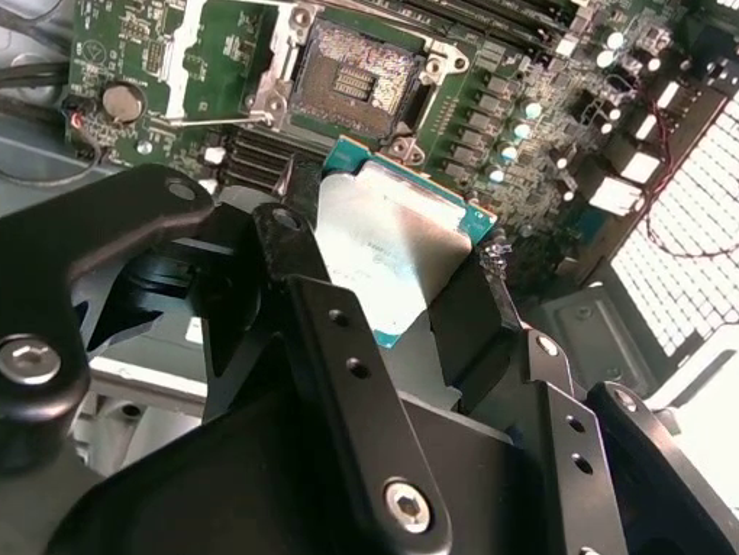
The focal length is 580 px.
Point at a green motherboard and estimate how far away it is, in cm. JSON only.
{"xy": [480, 47], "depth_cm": 28.8}
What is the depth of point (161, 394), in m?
0.220
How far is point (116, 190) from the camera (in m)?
0.095
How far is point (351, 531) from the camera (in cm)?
6.0
